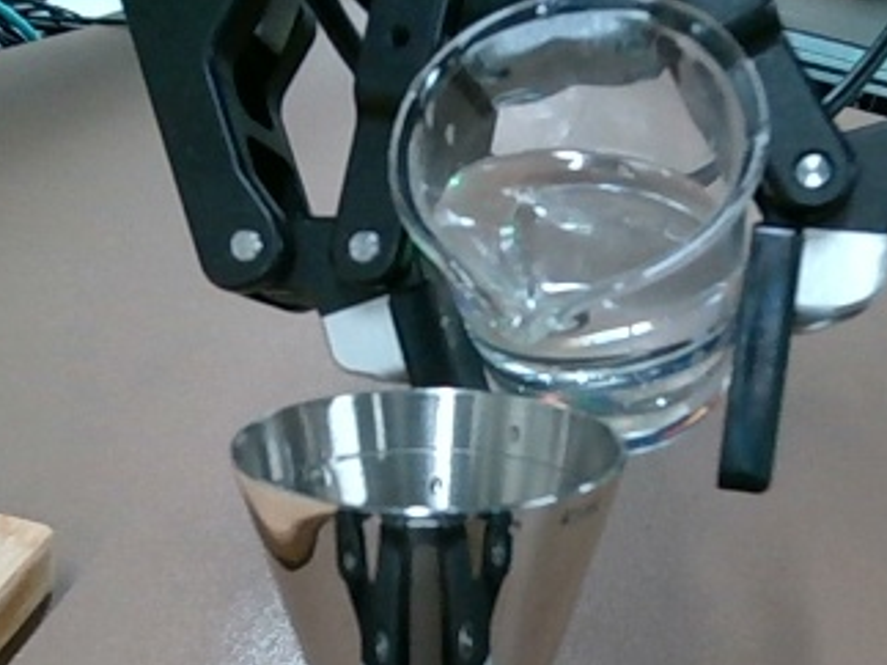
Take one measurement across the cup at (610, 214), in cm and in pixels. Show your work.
Actual size ~ 5.4 cm
Opposite edges: (394, 176), (746, 238)
Size in the image = sqrt((746 - 394)**2 + (238 - 176)**2) = 357 px
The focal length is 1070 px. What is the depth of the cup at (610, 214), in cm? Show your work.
Distance from the camera = focal length * actual size / size in the image = 1070 * 5.4 / 357 = 16.2 cm
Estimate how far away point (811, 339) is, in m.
0.533
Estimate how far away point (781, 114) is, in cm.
16.2
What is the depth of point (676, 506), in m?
0.370
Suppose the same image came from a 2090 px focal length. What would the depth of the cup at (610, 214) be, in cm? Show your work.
Distance from the camera = focal length * actual size / size in the image = 2090 * 5.4 / 357 = 31.6 cm
